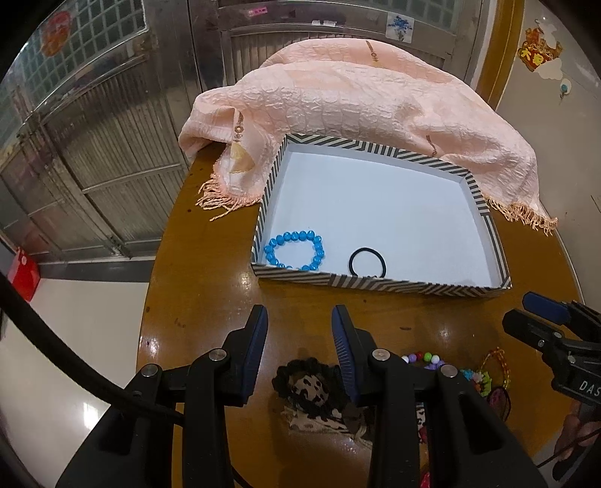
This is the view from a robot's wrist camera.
Measured point to point, the surface at (346, 407) and the surface at (383, 334) are 88 mm apart.
The estimated depth of the surface at (346, 407) from the camera is 159 mm.
Measured from the camera, the farther of the surface at (468, 199) and the surface at (383, 334) is the surface at (468, 199).
The surface at (176, 310) is at a depth of 226 mm.
